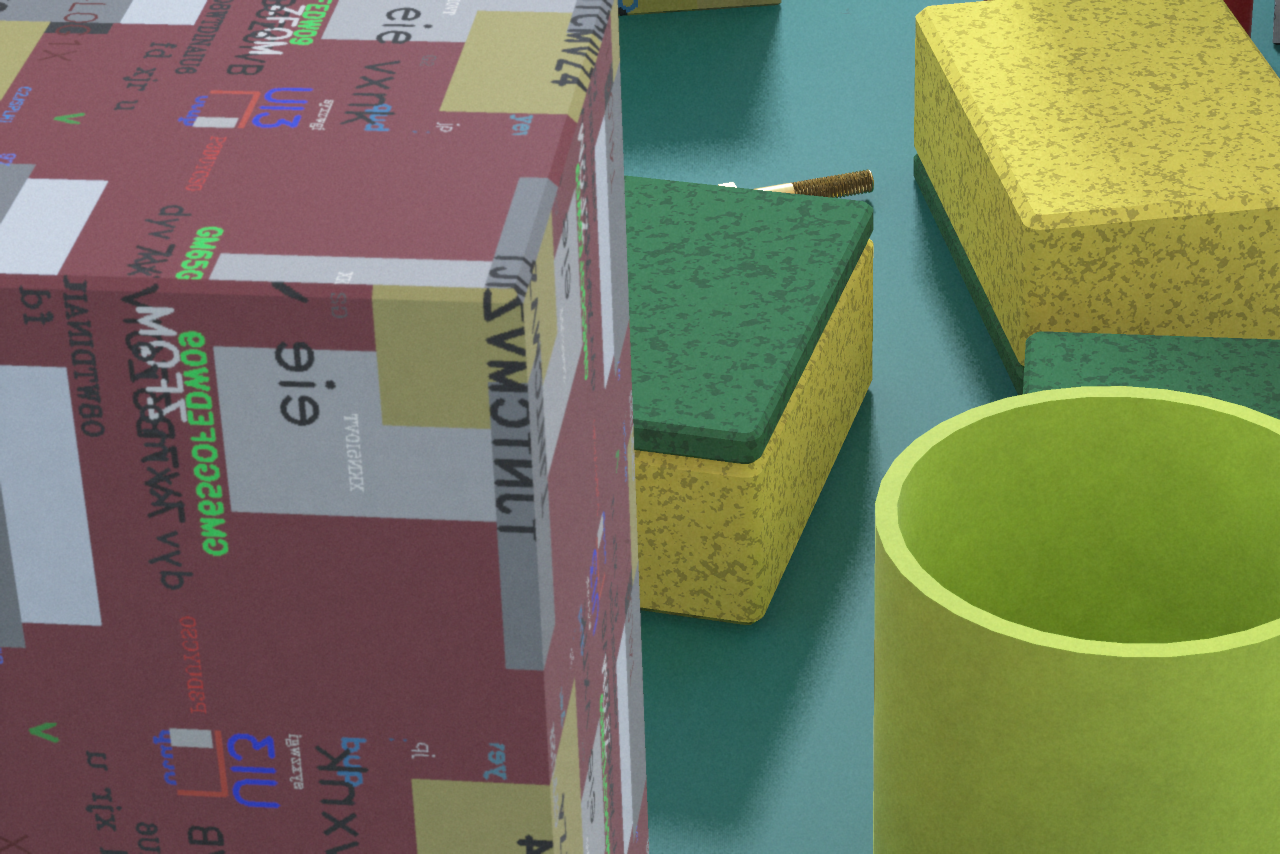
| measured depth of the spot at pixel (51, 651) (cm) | 27 |
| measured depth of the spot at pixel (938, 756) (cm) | 45 |
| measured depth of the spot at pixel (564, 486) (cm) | 28 |
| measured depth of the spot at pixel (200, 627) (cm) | 27 |
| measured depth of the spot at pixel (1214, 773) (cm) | 44 |
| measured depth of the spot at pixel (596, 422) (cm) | 30 |
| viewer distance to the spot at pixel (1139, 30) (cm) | 68 |
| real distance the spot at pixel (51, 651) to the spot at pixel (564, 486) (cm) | 4 |
